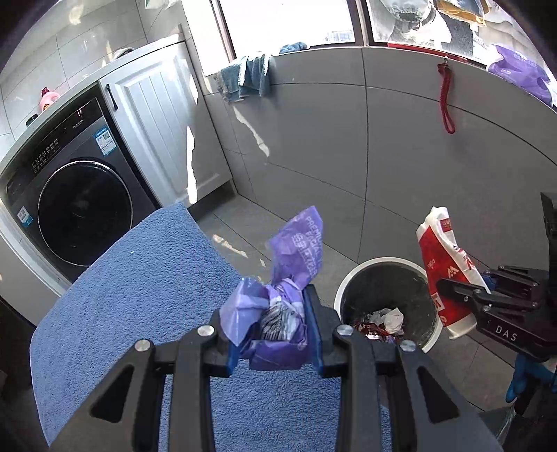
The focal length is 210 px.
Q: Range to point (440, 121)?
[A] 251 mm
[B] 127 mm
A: A
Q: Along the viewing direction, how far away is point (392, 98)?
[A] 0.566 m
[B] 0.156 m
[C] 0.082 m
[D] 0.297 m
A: D
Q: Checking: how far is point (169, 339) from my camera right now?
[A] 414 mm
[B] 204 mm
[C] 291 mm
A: B
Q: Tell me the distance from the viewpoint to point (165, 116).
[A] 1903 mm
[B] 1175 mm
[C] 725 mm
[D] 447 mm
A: C
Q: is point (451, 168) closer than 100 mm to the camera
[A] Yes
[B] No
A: B
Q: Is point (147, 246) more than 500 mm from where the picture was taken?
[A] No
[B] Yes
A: A
